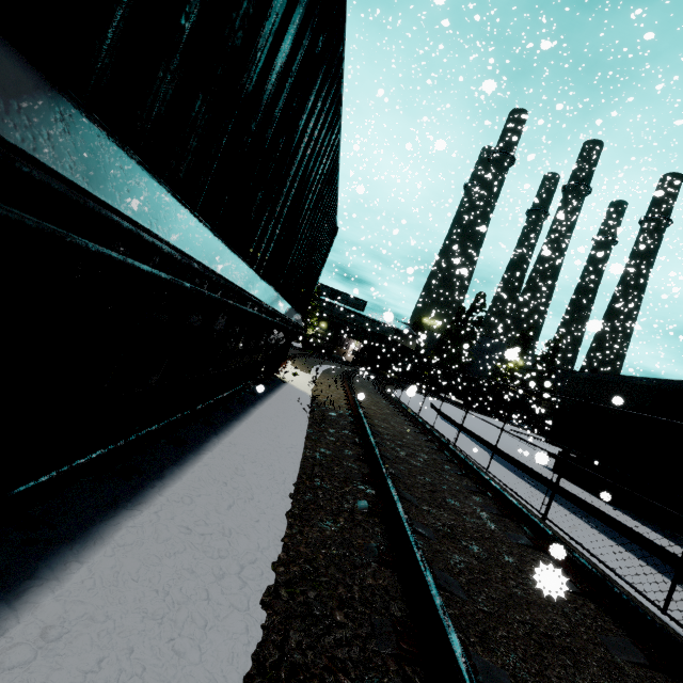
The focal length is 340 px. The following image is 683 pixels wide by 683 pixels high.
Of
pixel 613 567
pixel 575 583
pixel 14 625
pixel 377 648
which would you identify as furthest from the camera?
pixel 613 567

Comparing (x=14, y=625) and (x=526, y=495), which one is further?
(x=526, y=495)

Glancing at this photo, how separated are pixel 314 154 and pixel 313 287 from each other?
4.76 m

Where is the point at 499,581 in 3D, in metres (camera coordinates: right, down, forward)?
(1.33, 2.02, 2.87)

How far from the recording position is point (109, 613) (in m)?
1.35

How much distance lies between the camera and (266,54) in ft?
6.56

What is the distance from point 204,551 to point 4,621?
2.80ft

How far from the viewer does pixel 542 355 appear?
57.7 m

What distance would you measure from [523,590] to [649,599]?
2.31 metres

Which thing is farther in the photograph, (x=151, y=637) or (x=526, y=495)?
(x=526, y=495)

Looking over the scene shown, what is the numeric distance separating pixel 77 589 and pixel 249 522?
1.14m

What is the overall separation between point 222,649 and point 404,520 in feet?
5.47

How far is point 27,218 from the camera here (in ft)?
2.47

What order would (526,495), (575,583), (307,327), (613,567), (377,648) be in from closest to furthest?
1. (377,648)
2. (575,583)
3. (613,567)
4. (526,495)
5. (307,327)

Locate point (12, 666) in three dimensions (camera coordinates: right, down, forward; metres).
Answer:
(-1.01, 1.00, 1.05)

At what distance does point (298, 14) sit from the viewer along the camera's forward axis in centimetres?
212

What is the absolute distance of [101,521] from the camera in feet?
5.66

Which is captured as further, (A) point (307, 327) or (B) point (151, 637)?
(A) point (307, 327)

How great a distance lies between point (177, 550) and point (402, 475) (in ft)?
11.4

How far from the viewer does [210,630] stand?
1519mm

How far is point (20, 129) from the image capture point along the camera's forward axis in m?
0.72

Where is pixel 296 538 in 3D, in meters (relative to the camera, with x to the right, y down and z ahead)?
(-0.33, 1.42, 2.46)

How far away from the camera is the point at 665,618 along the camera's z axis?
148 inches
